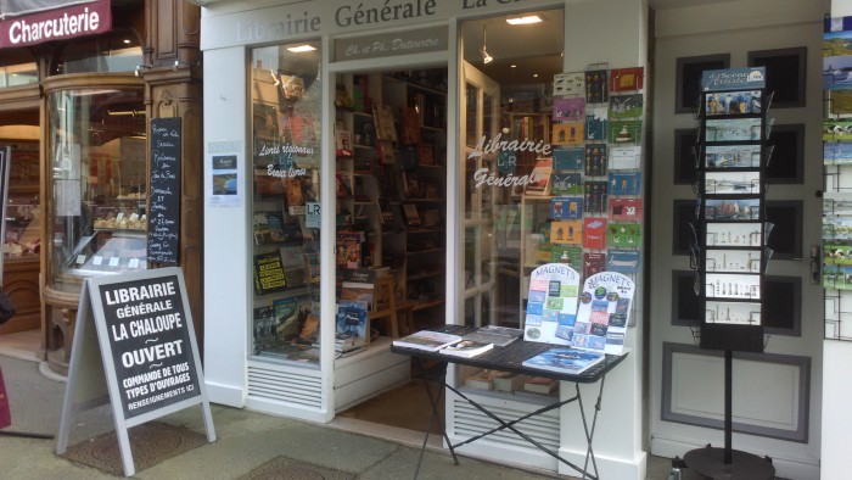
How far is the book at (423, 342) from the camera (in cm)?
377.5
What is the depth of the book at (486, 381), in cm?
436.7
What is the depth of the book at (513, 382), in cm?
426.2
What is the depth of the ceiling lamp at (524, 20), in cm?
421.9
